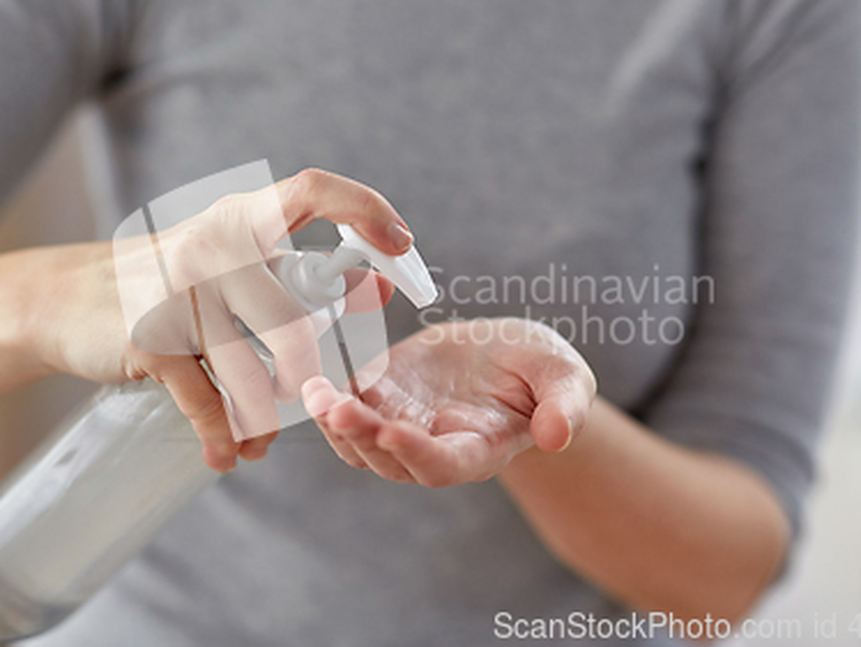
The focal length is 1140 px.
What distance separates point x=109, y=332 from the camera?
A: 34.4 cm B: 72.0 cm
=> A
Depth to the white pump nozzle at x=394, y=268, please.
A: 34.1 cm B: 22.4 cm
=> A
What's the z-distance of point x=376, y=355 from the camera?
A: 110.2 cm B: 63.3 cm C: 36.4 cm D: 20.9 cm
=> C
Tell me if point x=247, y=215 is beyond 60 cm from the camera.
A: Yes B: No
=> B
Find the distance between point x=256, y=208 and the white pump nozzle at x=394, y=268.
A: 9.0 cm B: 4.7 cm C: 17.4 cm
=> B
What's the depth of point x=256, y=208 in this frame?
A: 32.0 cm B: 66.5 cm C: 138.3 cm
=> A
